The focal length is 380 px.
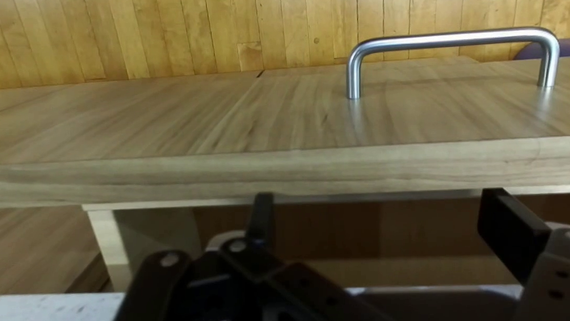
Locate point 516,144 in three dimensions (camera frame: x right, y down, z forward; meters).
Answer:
(0.085, -0.006, 0.137)

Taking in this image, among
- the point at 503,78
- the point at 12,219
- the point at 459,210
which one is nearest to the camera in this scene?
the point at 503,78

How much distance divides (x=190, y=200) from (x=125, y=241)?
60 mm

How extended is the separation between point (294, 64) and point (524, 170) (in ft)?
2.727

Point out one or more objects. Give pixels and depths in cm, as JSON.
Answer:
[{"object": "thin steel handle", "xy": [454, 39], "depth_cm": 19.2}]

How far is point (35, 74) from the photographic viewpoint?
40.06 inches

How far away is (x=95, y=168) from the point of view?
16.0 cm

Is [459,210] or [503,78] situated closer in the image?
[503,78]

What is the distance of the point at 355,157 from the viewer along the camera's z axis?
14.6cm

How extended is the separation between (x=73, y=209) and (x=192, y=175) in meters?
0.216

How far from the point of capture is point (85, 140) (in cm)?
18.7

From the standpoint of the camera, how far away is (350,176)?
0.490 feet

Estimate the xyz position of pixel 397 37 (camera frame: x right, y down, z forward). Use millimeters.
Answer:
(58, -63, 195)

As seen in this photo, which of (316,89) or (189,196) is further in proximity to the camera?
(316,89)

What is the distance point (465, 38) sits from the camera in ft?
0.627

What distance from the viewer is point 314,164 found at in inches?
5.86

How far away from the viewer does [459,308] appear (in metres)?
0.086
